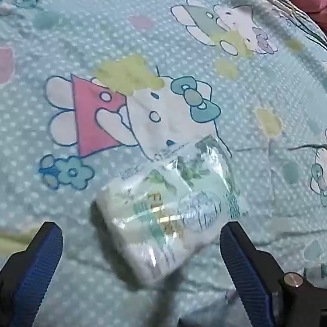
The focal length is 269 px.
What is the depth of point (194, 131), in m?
0.174
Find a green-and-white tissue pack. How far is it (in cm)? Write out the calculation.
Position in the image: (171, 212)
Edges: (151, 162), (196, 252)
Apparent size = sqrt((196 - 151)^2 + (252 - 162)^2) = 101 px
Physical size: about 5.2 cm
Depth = focal length * physical size / apparent size = 269 * 5.2 / 101 = 13.8 cm
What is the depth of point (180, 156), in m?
0.144
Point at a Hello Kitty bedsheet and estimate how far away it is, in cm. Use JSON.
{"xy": [14, 94], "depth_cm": 14.1}
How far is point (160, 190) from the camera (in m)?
0.131
